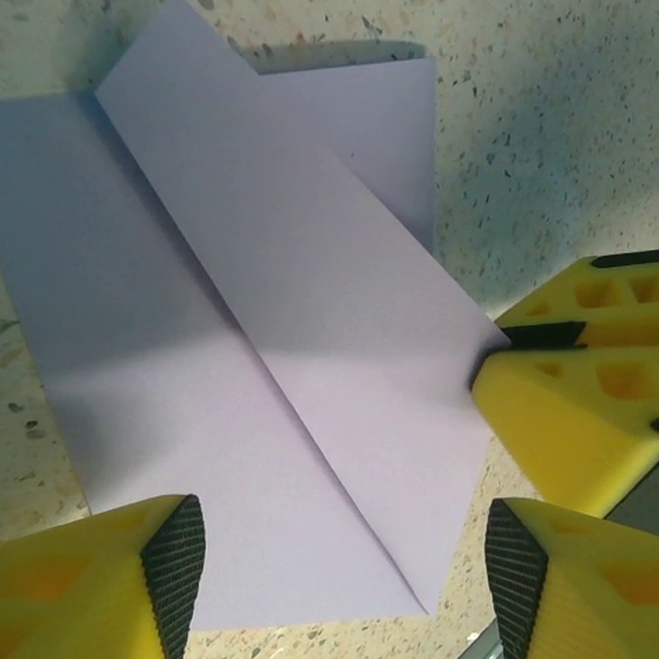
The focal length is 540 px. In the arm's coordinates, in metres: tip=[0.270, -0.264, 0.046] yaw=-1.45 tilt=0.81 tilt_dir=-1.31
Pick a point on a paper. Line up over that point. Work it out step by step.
Paper: at (239, 339)
Going straight down, the gripper lands at: (225, 442)
Offset right in the image ~ 0.006 m
Offset up in the image ~ 0.022 m
Image right, in the arm's axes = (cos(yaw), sin(yaw)) = (cos(-1.45), sin(-1.45)) = (0.121, -0.993)
Image up, in the arm's axes = (-sin(yaw), cos(yaw)) = (0.993, 0.121)
Move = offset right * image right + offset up * image up = 0.006 * (0.121, -0.993) + 0.022 * (0.993, 0.121) = (0.023, -0.003) m
Goal = tip + move = (0.270, -0.264) + (0.023, -0.003) = (0.293, -0.267) m
Length of the move = sqrt(0.023**2 + (-0.003)**2) = 0.023 m
Lined up to begin with (within 0.02 m)? 0.023 >= 0.02, so no
